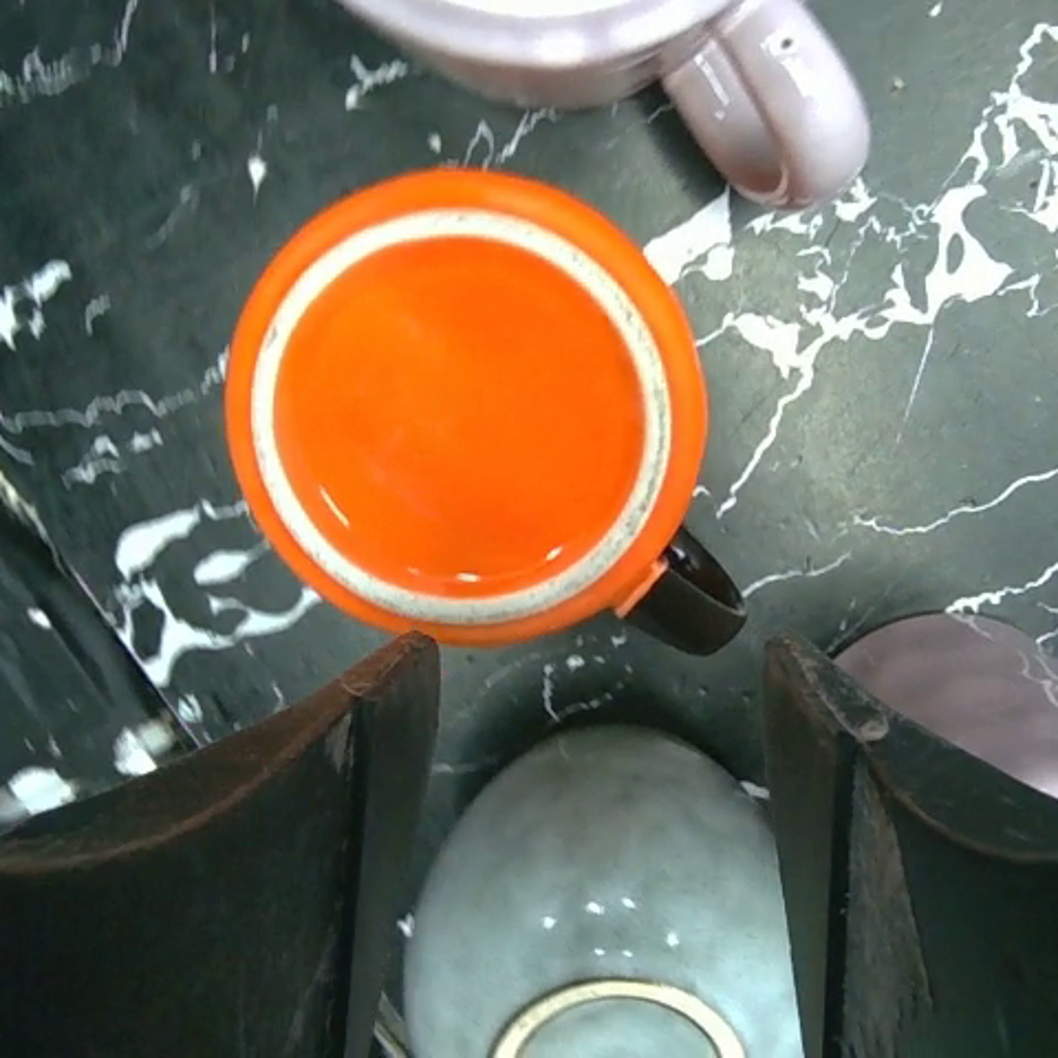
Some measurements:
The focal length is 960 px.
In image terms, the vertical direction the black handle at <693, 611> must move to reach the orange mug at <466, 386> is up.
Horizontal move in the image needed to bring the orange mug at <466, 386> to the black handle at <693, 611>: right.
